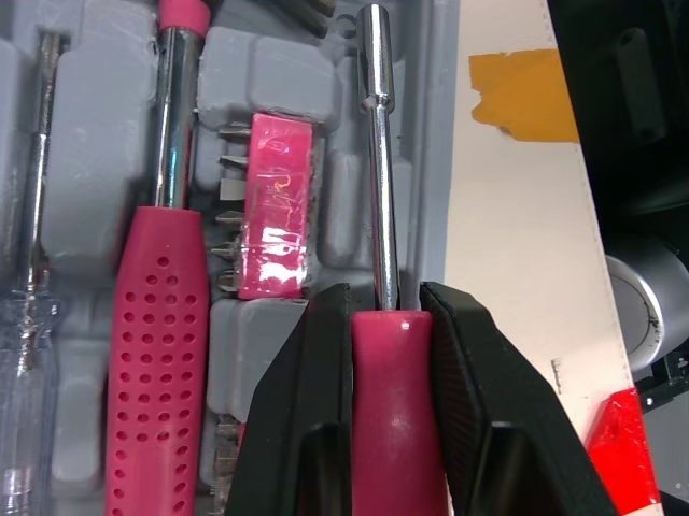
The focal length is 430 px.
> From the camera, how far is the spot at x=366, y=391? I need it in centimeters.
Around 7.9 centimeters
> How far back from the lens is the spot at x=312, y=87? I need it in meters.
Around 0.114 meters
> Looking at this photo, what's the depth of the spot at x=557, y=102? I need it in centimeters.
Around 15.7 centimeters
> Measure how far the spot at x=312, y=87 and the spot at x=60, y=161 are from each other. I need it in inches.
Around 2.5 inches
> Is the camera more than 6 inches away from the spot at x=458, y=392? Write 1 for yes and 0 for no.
0
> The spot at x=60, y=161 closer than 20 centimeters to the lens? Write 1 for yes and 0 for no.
1
